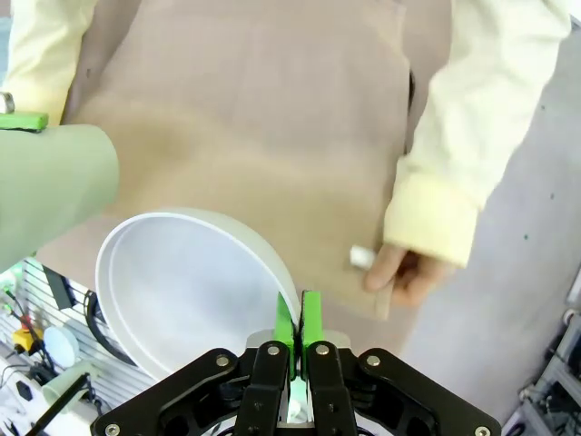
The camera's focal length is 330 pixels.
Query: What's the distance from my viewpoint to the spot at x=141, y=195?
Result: I'd estimate 44 centimetres.
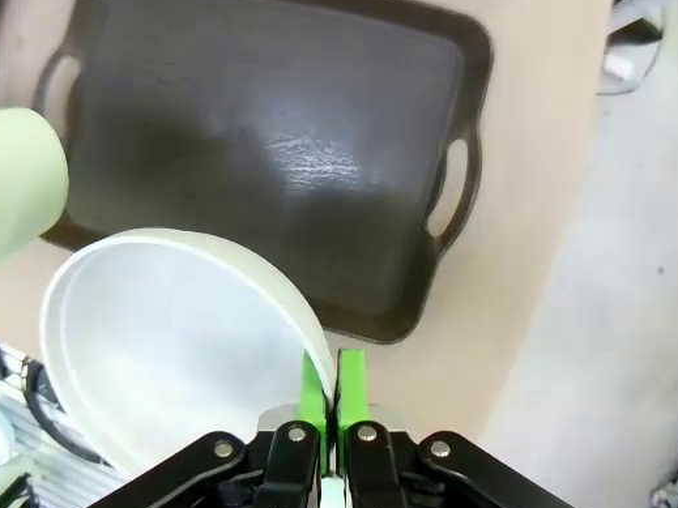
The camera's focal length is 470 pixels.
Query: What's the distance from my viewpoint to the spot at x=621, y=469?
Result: I'd estimate 140 centimetres.
